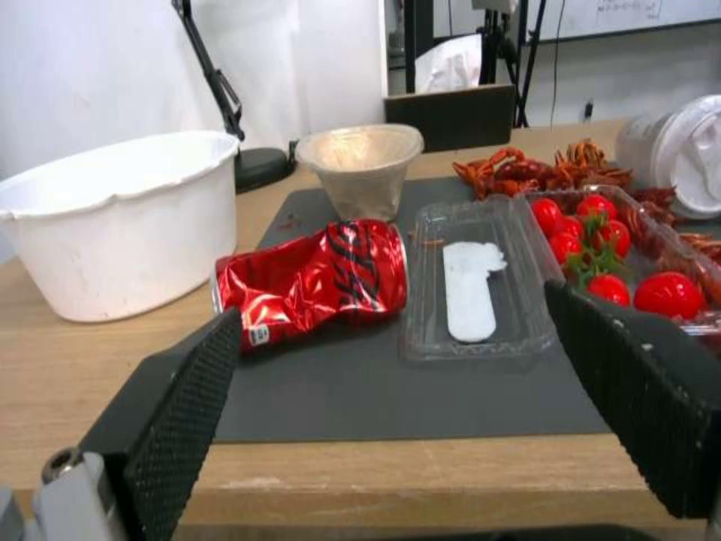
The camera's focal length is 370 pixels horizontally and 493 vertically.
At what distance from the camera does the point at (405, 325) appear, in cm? The point at (405, 325) sits about 27.2 cm away.
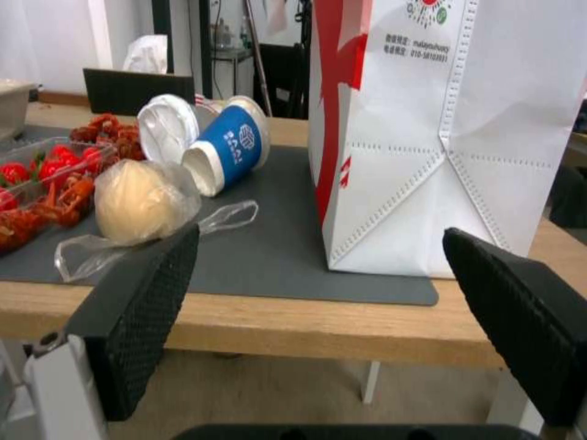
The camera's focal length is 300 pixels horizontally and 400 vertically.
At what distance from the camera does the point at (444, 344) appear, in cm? The point at (444, 344) sits about 23.0 cm away.
